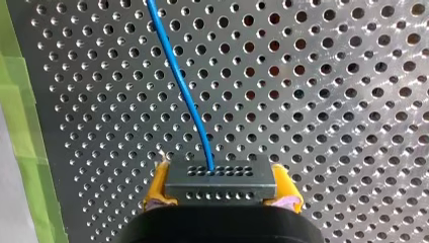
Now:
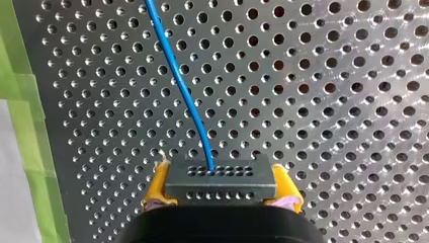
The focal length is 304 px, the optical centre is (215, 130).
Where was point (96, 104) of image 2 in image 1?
[93, 108]
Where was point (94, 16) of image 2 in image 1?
[90, 20]
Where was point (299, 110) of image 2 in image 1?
[295, 115]
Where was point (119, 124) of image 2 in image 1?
[116, 127]
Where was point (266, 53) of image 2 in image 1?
[262, 59]
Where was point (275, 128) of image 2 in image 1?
[271, 132]
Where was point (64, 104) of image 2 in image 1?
[60, 108]
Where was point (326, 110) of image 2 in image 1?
[320, 115]
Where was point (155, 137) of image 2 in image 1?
[152, 140]
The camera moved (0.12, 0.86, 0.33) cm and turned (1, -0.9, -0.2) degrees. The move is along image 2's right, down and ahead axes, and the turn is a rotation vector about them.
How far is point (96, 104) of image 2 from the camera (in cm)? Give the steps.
Same point in image 1: (93, 108)
Lens distortion: small
With the camera's turn undone = (93, 108) rotated by (-1, 0.9, 0.2) degrees = (99, 113)
Parallax in y = 113 − 104 = 9 px, too small to triangulate
Depth ≈ 29.7 cm
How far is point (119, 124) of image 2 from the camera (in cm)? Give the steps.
Same point in image 1: (116, 127)
Lens distortion: small
With the camera's turn undone = (116, 127) rotated by (-1, 0.9, 0.2) degrees = (121, 132)
Parallax in y = 132 − 124 = 8 px, too small to triangulate
Depth ≈ 30.0 cm
